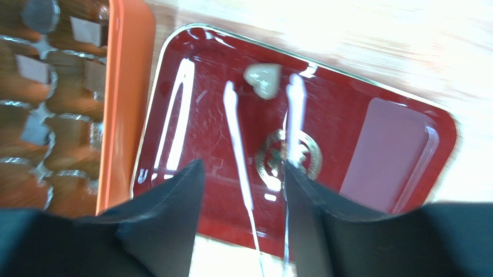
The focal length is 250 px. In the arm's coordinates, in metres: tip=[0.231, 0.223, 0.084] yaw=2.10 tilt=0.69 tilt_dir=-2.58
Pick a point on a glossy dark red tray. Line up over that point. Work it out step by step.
Glossy dark red tray: pixel (379, 141)
Going straight down, the gripper lands at: (245, 143)
Offset right in the picture: about 0.113 m
Offset up in the picture: about 0.002 m
Picture right, in the arm's axes = (cos(yaw), sin(yaw)) = (cos(2.10), sin(2.10)) = (-0.505, 0.863)
Picture up, in the arm's axes = (-sin(yaw), cos(yaw)) = (-0.863, -0.505)
Move = offset right * picture right + offset up * picture up = 0.113 * (-0.505, 0.863) + 0.002 * (-0.863, -0.505) = (-0.059, 0.097) m
New position = tip + move = (0.231, 0.223) + (-0.059, 0.097) = (0.172, 0.320) m
Distance to move = sqrt((-0.059)^2 + 0.097^2) = 0.114 m
Lined up already (within 0.02 m)? 0.114 >= 0.02, so no
